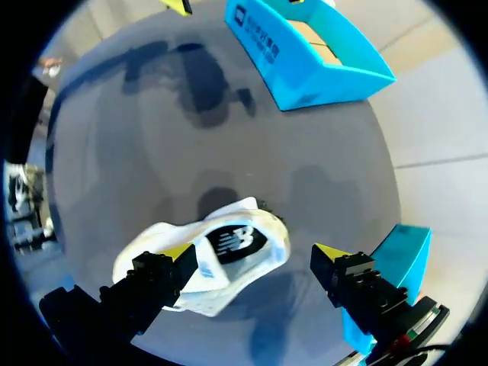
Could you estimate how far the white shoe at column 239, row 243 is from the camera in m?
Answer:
0.209
